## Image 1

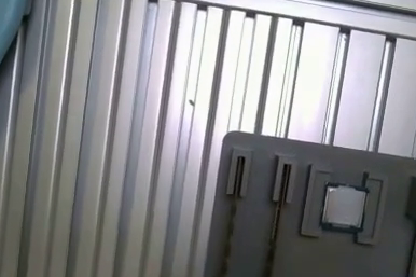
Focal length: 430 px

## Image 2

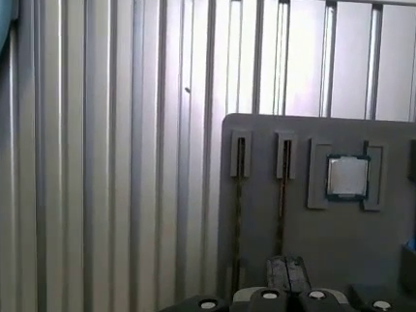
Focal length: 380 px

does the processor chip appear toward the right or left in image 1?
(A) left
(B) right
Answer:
(B) right
